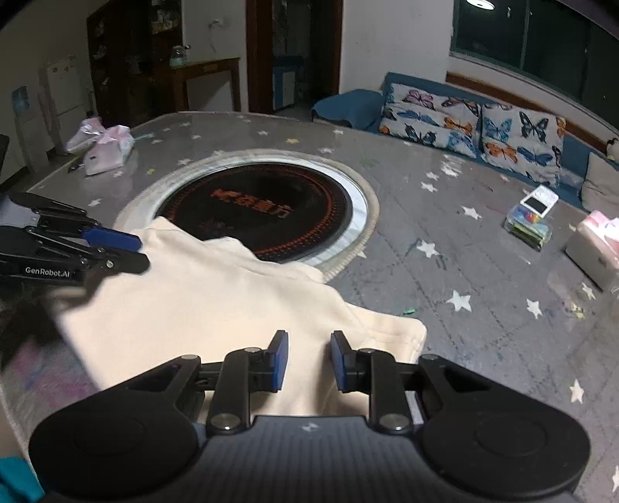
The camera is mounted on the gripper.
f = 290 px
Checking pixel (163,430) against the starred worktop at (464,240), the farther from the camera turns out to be the starred worktop at (464,240).
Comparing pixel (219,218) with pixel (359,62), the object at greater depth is pixel (359,62).
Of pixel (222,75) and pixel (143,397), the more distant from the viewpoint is pixel (222,75).
